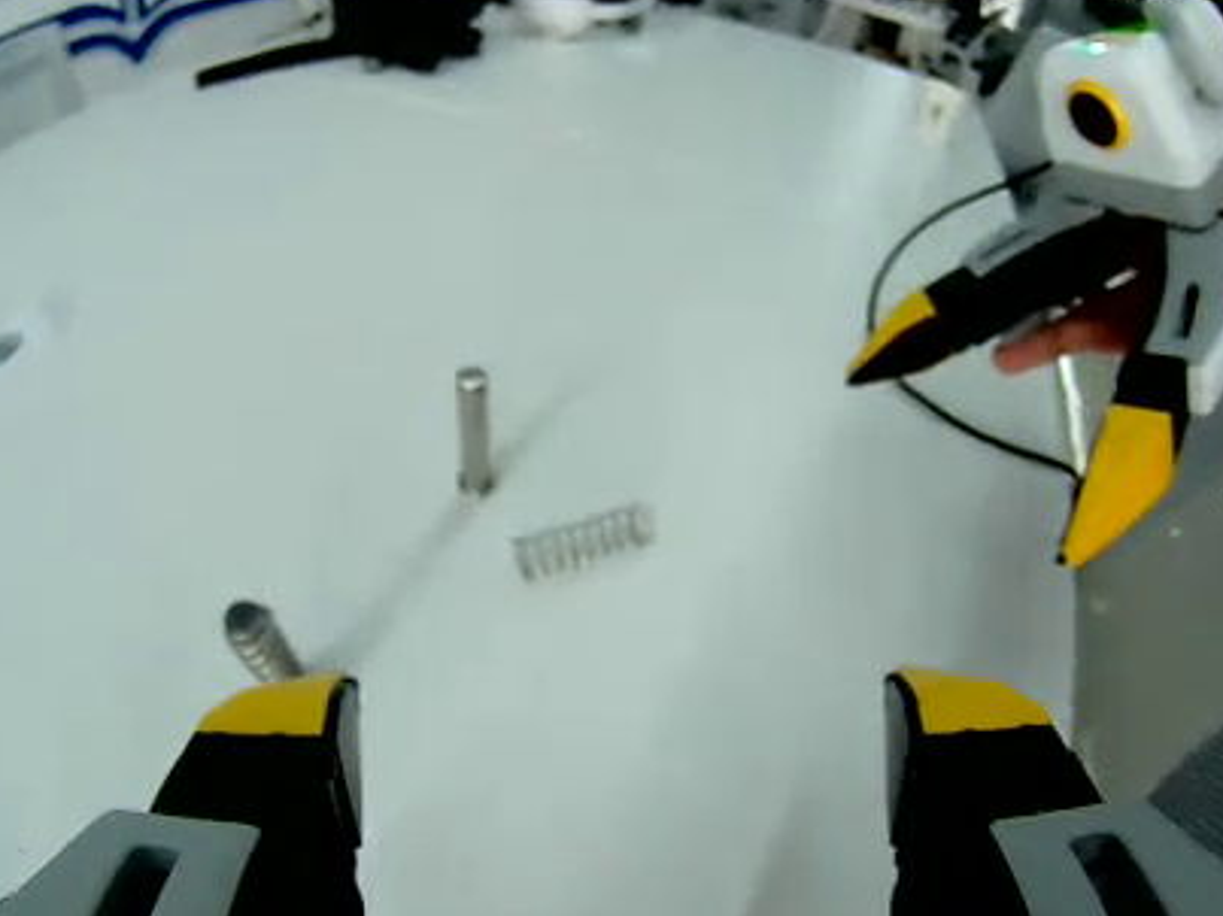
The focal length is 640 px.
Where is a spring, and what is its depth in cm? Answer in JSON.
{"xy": [572, 547], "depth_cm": 24.1}
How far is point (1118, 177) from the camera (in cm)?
16.7
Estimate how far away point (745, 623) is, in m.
0.224
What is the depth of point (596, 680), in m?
0.201
